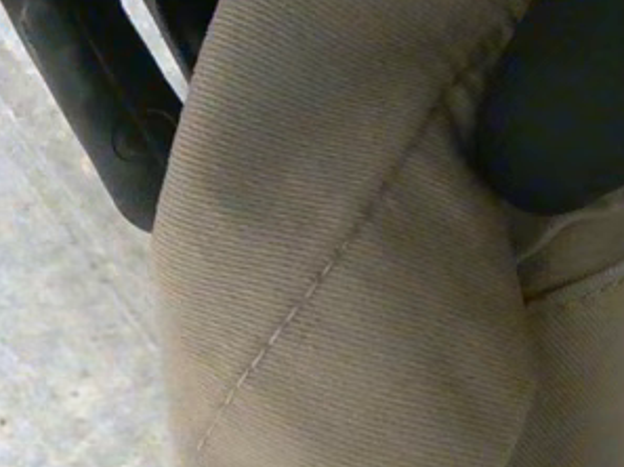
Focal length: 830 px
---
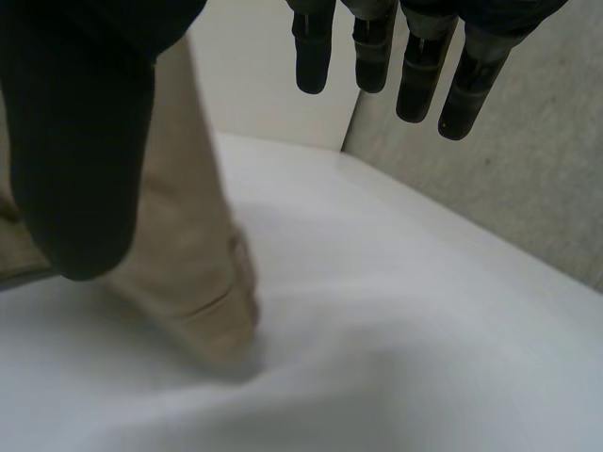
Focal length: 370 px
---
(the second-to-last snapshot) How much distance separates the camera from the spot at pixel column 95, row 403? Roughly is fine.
~686 millimetres

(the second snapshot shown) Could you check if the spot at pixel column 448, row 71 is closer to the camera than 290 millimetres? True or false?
false

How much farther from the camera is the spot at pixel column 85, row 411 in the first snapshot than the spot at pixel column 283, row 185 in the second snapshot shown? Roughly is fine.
124 millimetres

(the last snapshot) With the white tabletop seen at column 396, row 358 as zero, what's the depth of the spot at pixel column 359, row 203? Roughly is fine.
~302 millimetres

